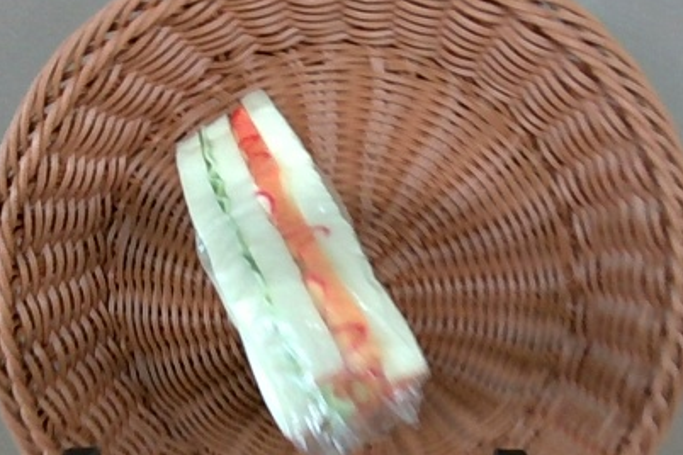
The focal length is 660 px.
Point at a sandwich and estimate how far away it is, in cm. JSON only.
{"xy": [298, 275], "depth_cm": 21.6}
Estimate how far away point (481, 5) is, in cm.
24.9
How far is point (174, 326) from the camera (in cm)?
30.4
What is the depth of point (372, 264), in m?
0.300
